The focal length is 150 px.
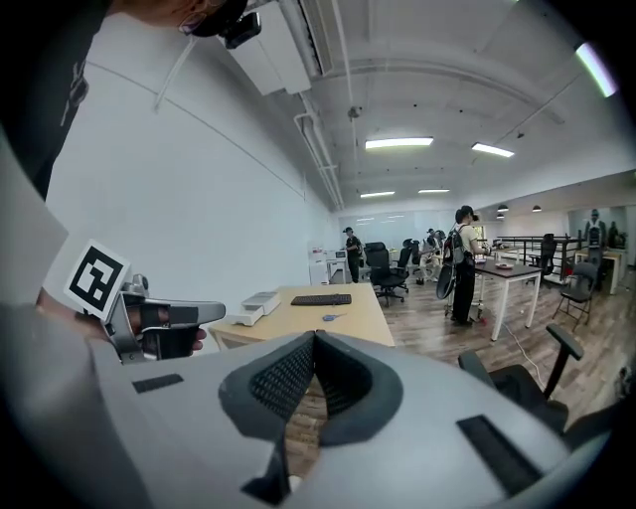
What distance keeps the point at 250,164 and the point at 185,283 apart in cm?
119.8

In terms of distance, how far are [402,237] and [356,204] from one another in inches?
75.87

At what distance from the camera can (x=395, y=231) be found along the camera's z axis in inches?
180.88

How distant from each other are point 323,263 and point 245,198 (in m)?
1.755

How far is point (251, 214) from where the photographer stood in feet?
4.156

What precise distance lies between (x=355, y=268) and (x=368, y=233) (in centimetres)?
173.3

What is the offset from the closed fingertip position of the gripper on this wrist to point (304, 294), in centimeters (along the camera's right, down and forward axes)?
(-10.2, 27.5, 116.3)

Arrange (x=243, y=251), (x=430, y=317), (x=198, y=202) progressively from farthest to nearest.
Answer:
(x=430, y=317) > (x=243, y=251) > (x=198, y=202)

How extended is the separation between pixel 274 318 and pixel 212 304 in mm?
753

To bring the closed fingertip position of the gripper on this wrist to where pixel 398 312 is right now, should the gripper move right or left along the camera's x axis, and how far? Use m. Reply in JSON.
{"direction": "right", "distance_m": 1.304}

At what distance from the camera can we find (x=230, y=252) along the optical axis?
1.000 meters

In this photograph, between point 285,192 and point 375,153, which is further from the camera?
point 375,153

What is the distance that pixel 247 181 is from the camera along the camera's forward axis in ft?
3.972

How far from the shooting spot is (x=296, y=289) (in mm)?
1443

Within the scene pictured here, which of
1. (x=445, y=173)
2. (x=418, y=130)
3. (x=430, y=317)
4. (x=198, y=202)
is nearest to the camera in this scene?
(x=198, y=202)

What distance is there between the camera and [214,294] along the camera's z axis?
2.703 ft

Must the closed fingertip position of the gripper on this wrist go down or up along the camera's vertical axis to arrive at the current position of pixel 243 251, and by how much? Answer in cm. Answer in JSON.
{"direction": "up", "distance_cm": 10.1}

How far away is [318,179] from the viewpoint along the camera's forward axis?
13.156ft

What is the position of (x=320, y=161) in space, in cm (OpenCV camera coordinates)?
(5.9, -170.4, 241.6)

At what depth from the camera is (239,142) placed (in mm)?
1071

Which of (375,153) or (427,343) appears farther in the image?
(375,153)

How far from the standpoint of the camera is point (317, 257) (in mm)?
2680

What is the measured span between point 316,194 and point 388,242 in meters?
2.836

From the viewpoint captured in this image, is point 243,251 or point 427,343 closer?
point 243,251

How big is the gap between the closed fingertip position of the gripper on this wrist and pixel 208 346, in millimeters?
993

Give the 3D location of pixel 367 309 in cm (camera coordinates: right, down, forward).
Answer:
(30.4, 32.2, 86.1)

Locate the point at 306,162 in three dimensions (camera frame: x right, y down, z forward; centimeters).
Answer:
(-24.0, -213.8, 306.7)
